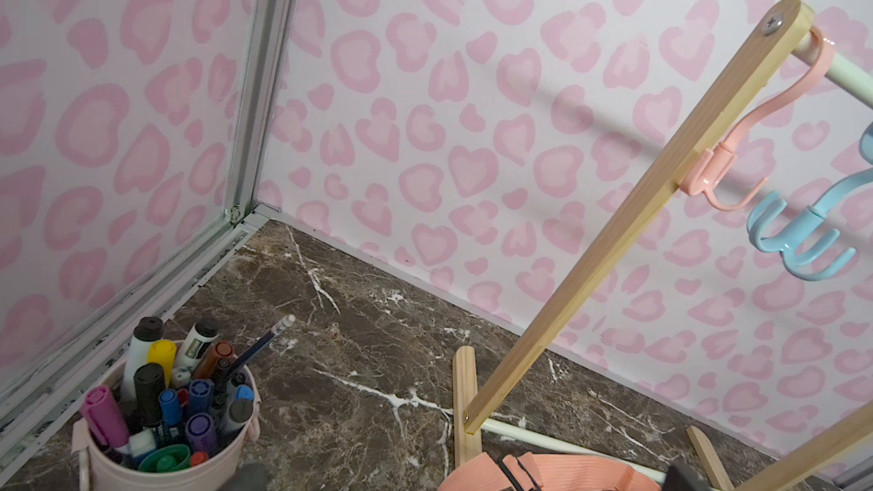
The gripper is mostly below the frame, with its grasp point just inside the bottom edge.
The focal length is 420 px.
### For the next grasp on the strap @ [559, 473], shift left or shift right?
Right.

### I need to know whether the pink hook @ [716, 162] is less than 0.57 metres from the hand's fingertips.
Yes.

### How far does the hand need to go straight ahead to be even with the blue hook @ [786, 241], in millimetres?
235 millimetres.

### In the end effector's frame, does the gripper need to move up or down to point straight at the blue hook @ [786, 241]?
Down.

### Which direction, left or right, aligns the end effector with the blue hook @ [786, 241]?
Right.

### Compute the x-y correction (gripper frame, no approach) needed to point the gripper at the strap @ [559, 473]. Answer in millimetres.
Right 114 millimetres, down 348 millimetres.

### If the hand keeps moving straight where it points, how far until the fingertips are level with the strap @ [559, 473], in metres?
0.26 metres.

